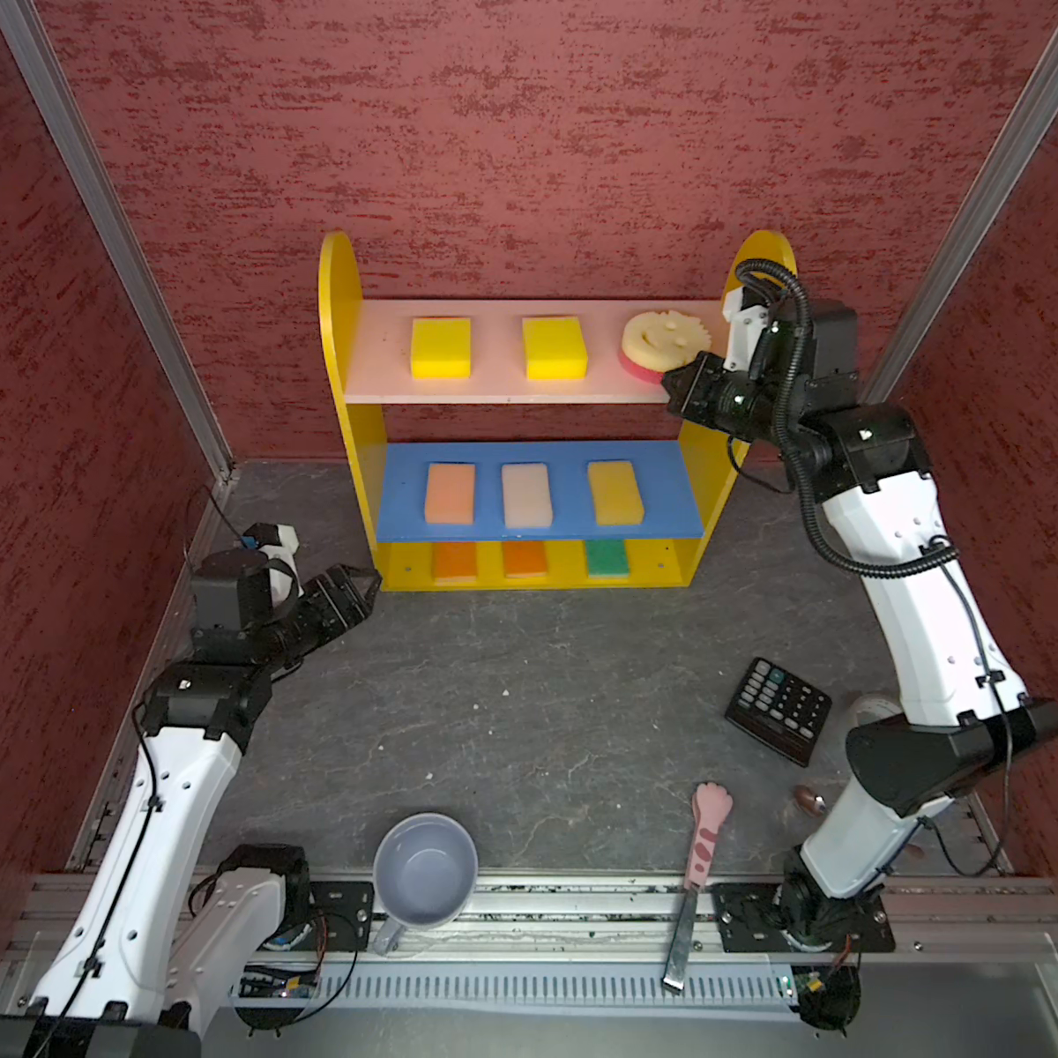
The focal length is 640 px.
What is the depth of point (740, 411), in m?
0.595
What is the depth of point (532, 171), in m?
0.848
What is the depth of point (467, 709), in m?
0.926
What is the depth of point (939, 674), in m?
0.446
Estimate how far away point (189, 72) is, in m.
0.771
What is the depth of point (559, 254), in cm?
93.6
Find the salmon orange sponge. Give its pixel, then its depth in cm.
(451, 488), 97.2 cm
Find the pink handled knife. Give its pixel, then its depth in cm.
(712, 806), 81.5 cm
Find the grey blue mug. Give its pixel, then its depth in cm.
(428, 864), 78.7 cm
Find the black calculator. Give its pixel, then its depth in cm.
(782, 711), 89.8 cm
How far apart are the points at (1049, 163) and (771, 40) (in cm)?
39.4
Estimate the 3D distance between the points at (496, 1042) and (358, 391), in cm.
72.9
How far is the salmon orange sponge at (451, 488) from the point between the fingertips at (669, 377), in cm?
38.0
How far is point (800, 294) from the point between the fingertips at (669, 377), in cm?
24.3
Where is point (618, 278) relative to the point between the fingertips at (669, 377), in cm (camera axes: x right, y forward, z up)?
-1.3, 24.3, 20.7
